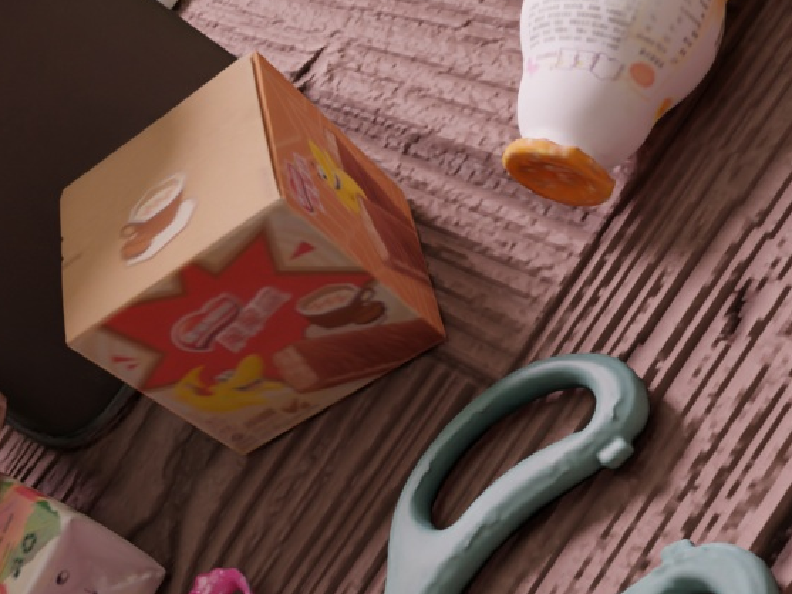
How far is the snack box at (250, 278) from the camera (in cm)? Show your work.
Opposite edges: (87, 360), (365, 153)
Real size: about 12.1 cm
Apparent size = sqrt((365 - 87)^2 + (360 - 153)^2) = 347 px
Focal length: about 1300 px
Distance = focal length * real size / apparent size = 1300 * 12.1 / 347 = 45.3 cm
